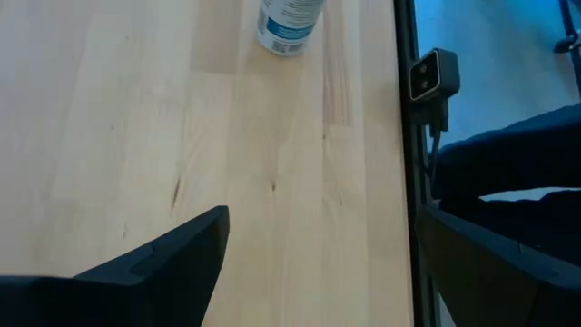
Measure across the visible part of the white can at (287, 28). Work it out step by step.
True span ~ 5.6 cm
Edges: (258, 28), (313, 28)
Apparent span = 313 - 258 = 55 px
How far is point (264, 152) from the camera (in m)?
0.290
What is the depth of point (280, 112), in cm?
30.4
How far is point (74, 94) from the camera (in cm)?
26.3
